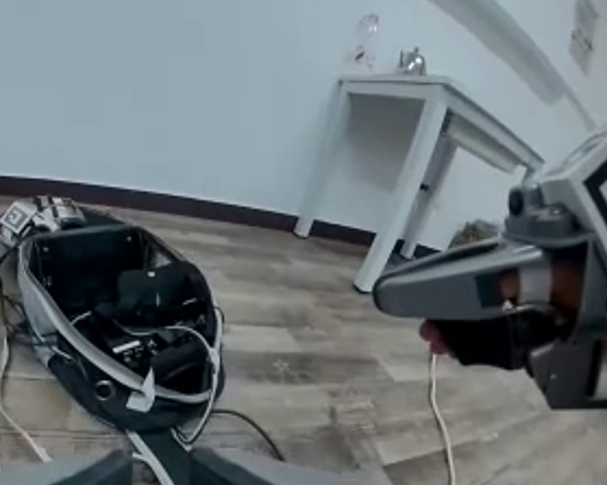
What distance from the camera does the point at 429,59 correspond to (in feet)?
5.58

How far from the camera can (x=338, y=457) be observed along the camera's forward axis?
515mm

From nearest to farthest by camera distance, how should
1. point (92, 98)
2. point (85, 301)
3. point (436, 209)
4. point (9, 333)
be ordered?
point (9, 333) → point (85, 301) → point (92, 98) → point (436, 209)

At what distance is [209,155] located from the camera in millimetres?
1373

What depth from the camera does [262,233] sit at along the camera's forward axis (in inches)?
59.85

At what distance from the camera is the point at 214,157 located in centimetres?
138.4

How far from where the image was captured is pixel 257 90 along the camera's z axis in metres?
1.36

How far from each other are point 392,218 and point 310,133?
1.967 feet

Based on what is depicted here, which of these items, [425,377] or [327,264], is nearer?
[425,377]

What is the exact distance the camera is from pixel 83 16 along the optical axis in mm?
928

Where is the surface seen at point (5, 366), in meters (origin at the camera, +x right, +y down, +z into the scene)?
(-0.471, 0.199, 0.358)

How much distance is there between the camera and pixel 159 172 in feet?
4.25

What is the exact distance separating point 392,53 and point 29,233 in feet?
5.58

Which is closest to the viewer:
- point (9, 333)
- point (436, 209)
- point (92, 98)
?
point (9, 333)

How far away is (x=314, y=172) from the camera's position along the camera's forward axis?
64.77 inches

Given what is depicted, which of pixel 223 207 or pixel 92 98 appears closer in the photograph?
pixel 92 98

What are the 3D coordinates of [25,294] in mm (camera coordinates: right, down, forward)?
(-445, 75, 400)

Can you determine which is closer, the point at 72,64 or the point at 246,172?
the point at 72,64

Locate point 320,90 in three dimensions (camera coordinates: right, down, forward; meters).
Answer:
(0.104, -0.670, 1.493)

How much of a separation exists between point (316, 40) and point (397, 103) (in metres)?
0.42

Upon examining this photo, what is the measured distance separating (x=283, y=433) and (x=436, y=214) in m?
1.90

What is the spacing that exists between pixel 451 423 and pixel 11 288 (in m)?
1.05

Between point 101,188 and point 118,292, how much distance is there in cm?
88.8
